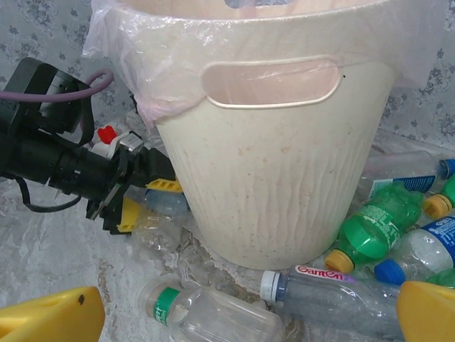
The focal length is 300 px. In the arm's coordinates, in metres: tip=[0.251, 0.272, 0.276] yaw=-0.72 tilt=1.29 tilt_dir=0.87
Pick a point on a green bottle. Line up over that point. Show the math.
Green bottle: pixel (373, 232)
Going straight down, the gripper lands: below the picture
Error right in the picture ≈ 0.132 m
Error up in the picture ≈ 0.177 m
Picture right, in the arm's axes = (cos(yaw), sin(yaw)) = (cos(-0.72), sin(-0.72)) = (0.752, -0.659)
Picture up, in the arm's axes = (-sin(yaw), cos(yaw)) = (0.659, 0.752)
Move = error right * picture right + error up * picture up = 0.132 * (0.752, -0.659) + 0.177 * (0.659, 0.752) = (0.216, 0.046) m
Goal = tip + move = (0.251, 0.272) + (0.216, 0.046) = (0.467, 0.318) m
Length of the move = sqrt(0.216^2 + 0.046^2) = 0.221 m
Already lined up (within 0.02 m)? 0.221 >= 0.02, so no
